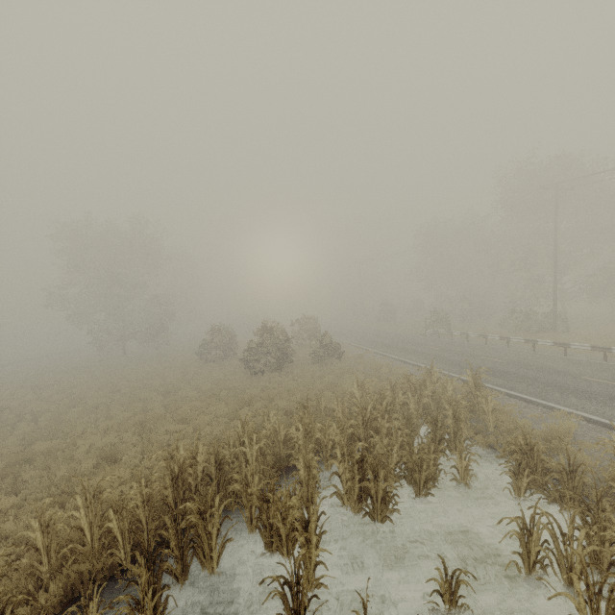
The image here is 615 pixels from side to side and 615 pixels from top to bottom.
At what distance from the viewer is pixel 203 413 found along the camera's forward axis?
13.8 metres

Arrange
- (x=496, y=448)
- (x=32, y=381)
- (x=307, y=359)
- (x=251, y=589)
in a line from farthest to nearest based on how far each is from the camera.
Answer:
(x=32, y=381) → (x=307, y=359) → (x=496, y=448) → (x=251, y=589)

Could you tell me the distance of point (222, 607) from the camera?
555 cm

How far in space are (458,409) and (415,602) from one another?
18.5 feet

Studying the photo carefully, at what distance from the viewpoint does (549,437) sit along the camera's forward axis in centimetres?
893

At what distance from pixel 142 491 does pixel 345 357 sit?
1836 centimetres

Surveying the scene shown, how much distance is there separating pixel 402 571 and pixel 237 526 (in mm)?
3800

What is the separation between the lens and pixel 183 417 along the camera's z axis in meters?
14.2

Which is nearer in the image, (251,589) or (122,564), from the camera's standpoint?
(251,589)

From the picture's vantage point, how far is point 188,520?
5875 mm

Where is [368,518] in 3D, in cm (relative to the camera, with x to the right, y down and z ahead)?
(149, 515, 751)

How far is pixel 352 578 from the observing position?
6008 mm

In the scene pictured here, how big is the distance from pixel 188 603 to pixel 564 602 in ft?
22.0

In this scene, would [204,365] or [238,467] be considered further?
[204,365]

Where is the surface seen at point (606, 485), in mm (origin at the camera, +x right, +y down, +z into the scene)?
(6582, 3920, 6762)

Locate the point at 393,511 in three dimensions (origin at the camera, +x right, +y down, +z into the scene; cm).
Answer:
(202, 479, 721)

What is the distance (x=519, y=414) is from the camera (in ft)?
37.0

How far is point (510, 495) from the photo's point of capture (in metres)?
8.00

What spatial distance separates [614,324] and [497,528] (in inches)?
1119

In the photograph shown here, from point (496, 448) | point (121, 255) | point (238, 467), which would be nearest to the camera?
point (238, 467)

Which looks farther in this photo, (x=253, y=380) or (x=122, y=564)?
(x=253, y=380)
